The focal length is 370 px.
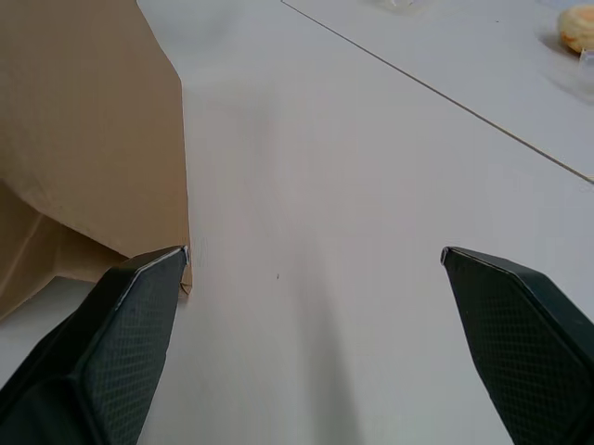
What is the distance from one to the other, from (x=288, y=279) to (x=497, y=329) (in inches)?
4.55

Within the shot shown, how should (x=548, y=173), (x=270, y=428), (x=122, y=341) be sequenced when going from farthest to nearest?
1. (x=548, y=173)
2. (x=270, y=428)
3. (x=122, y=341)

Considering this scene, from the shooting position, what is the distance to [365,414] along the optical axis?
14.3 centimetres

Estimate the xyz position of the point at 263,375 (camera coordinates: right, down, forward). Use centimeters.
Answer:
(-1.2, 6.4, 15.1)

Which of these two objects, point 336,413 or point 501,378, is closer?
point 501,378

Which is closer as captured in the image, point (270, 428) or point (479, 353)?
point (479, 353)

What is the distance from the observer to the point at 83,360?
0.181 ft

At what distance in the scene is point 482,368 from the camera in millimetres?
81

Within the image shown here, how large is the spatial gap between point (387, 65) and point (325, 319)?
0.283m

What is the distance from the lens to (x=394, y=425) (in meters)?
0.140

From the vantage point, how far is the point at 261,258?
0.189m

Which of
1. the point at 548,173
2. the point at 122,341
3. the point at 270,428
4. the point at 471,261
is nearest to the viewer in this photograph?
the point at 122,341

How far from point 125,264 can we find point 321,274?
0.120 metres

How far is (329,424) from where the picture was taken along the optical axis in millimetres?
140

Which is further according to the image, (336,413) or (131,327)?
(336,413)

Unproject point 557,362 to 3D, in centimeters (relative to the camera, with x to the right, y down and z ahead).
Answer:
(4.4, 2.3, 6.0)

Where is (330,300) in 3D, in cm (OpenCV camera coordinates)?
(1.9, 3.8, 17.6)

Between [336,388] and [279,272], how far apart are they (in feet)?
0.201

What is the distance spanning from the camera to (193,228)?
0.648ft

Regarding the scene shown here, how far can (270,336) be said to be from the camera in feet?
0.534

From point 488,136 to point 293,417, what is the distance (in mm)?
254

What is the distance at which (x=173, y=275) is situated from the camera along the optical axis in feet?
0.301
